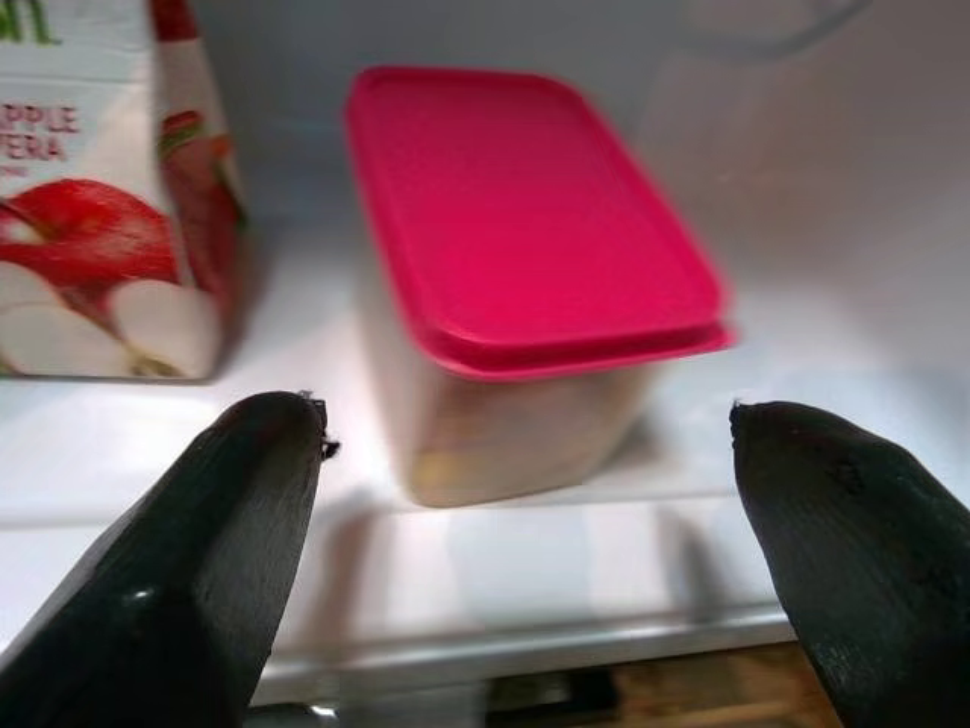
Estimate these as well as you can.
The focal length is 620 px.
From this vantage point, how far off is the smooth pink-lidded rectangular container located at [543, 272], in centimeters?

around 11.6 centimeters

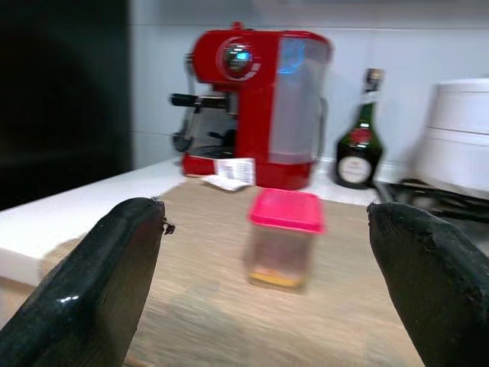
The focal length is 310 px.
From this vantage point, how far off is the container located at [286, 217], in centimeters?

around 25.3 centimeters

